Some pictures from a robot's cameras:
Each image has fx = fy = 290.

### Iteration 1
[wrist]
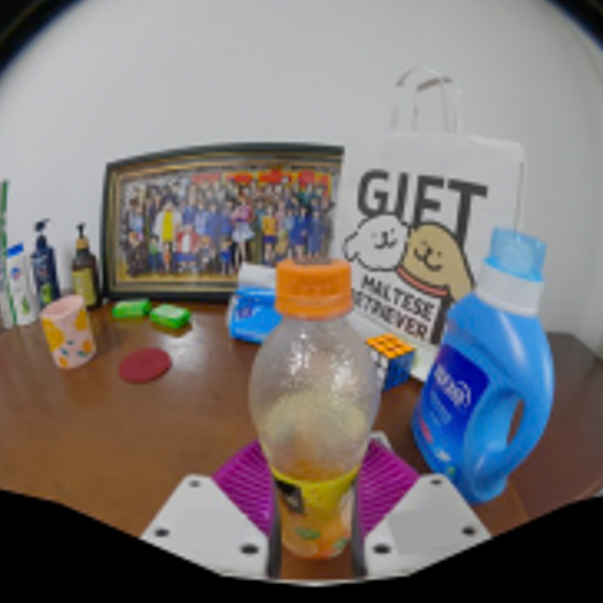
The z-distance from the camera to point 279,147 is 54.4 cm.
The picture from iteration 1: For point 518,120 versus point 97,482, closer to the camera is point 97,482.
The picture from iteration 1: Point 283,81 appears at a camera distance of 54.1 cm.

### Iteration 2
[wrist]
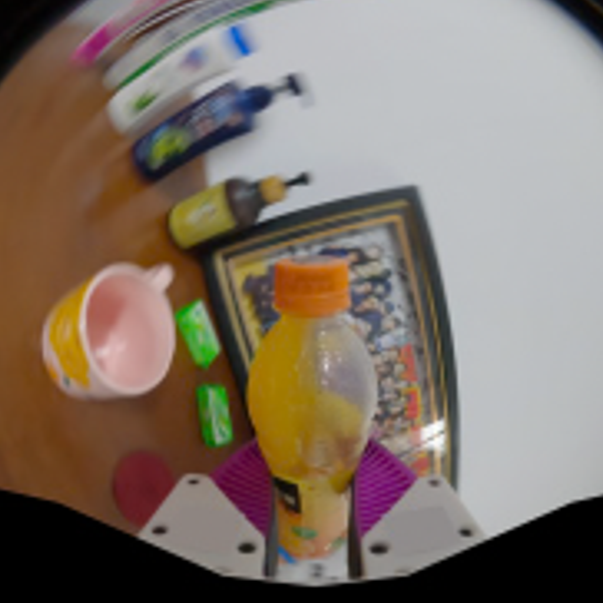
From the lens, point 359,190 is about 46.7 cm away.
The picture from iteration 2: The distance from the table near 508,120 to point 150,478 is 82.8 cm.
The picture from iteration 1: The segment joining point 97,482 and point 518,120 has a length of 115.1 cm.
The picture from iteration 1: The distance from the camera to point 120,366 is 38.3 cm.
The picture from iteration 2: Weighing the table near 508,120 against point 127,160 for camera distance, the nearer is point 127,160.
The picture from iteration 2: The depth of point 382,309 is 43.3 cm.
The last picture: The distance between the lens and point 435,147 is 42.8 cm.
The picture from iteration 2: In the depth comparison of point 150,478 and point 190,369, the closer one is point 150,478.
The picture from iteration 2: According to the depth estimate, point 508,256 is 42.1 cm from the camera.
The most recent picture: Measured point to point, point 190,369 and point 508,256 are 55.6 cm apart.
